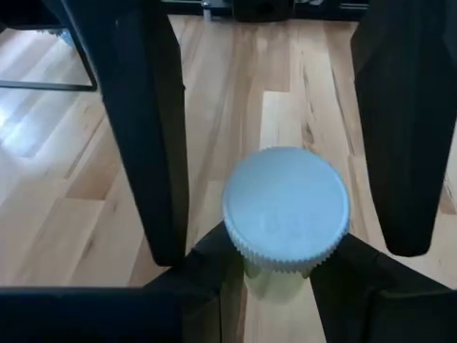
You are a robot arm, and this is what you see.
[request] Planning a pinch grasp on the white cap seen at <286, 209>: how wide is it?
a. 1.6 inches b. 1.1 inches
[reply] b.
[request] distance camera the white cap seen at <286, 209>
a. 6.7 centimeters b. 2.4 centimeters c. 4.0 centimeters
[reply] a.
